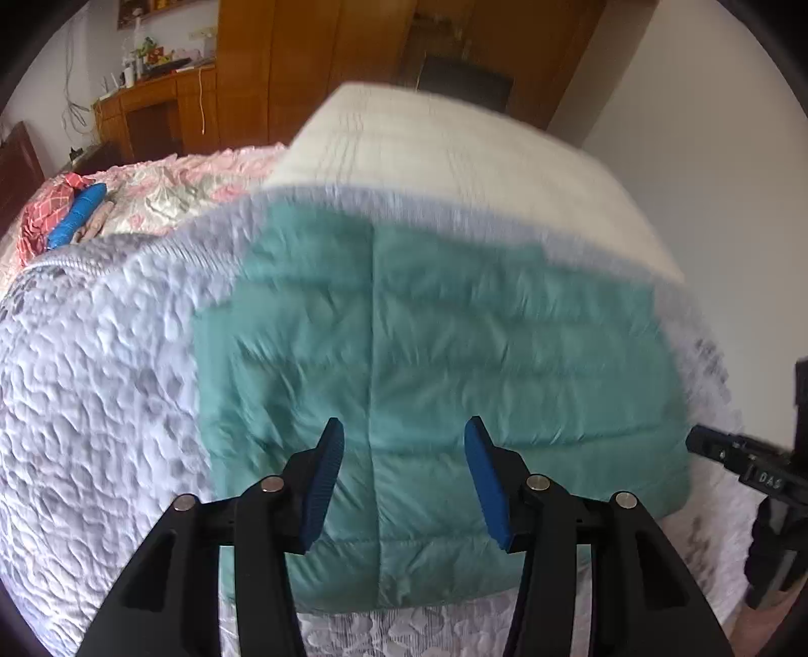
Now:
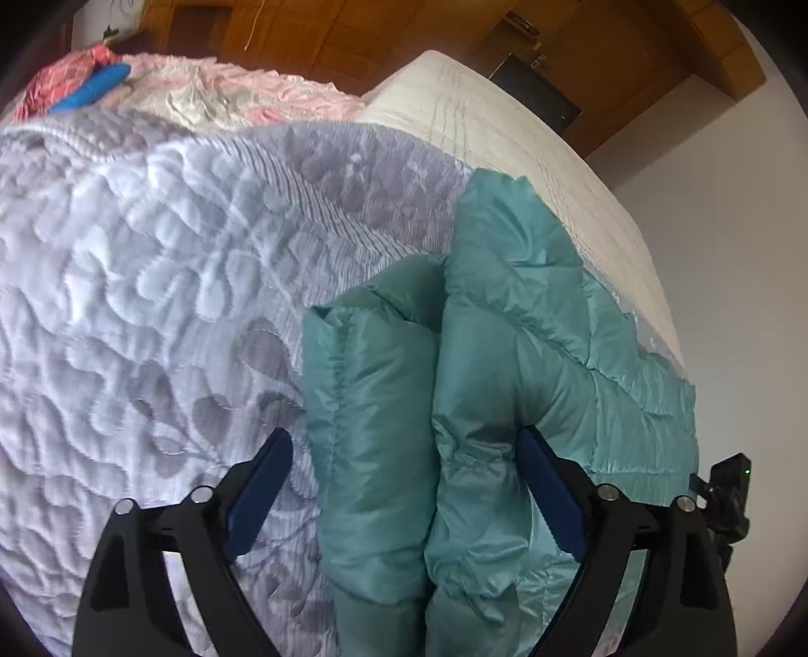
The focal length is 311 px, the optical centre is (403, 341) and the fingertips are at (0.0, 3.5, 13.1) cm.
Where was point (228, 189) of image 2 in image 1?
[165, 271]
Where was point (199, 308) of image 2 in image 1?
[165, 335]
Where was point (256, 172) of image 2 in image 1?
[178, 257]
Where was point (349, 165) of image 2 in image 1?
[234, 230]
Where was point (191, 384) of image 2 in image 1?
[165, 374]
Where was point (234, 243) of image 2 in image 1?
[176, 297]
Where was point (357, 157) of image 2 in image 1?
[239, 223]
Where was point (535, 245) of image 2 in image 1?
[287, 238]
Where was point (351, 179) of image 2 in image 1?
[238, 238]
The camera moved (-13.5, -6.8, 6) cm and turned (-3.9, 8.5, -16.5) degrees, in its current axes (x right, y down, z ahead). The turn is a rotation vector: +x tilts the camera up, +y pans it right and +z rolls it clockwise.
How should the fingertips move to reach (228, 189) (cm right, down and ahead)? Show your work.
Match in image 1: (165, 271)
Lens distortion: too large to triangulate
Depth by eye ≈ 11.9 cm
Right of the camera ≈ -8.5 cm
Down from the camera ≈ -7.4 cm
From the fingertips = (right, down, depth) - fingertips = (-8.5, -7.4, 11.9) - (0.0, 3.5, 13.1) = (-8.5, -10.9, -1.2) cm
Would the fingertips close on that exact spot? no
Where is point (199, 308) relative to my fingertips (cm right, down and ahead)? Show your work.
Match in image 1: (165, 335)
Lens distortion: too large to triangulate
Depth by eye ≈ 12.2 cm
Right of the camera ≈ -9.6 cm
Down from the camera ≈ -1.6 cm
From the fingertips = (right, down, depth) - fingertips = (-9.6, -1.6, 12.2) - (0.0, 3.5, 13.1) = (-9.6, -5.1, -0.9) cm
Would the fingertips close on that exact spot? no
